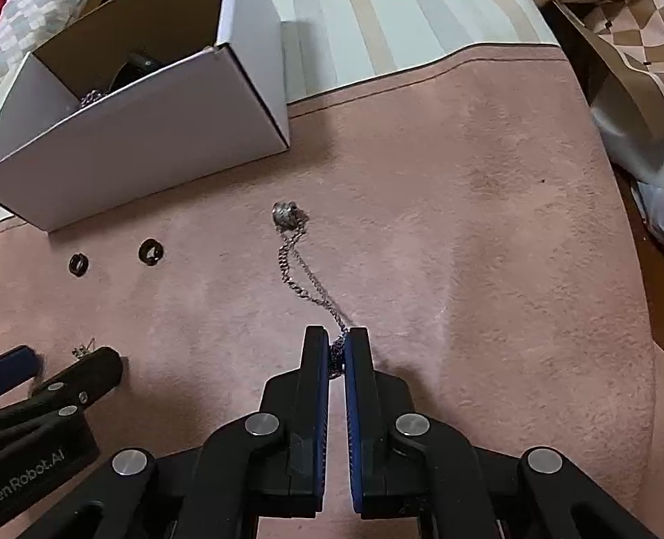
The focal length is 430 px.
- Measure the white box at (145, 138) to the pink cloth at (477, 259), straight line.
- About 6.1 inches, straight-line.
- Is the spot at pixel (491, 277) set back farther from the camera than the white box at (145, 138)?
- no
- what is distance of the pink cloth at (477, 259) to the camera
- About 6.3 inches.
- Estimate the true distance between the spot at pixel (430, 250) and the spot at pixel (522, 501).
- approx 4.6 inches
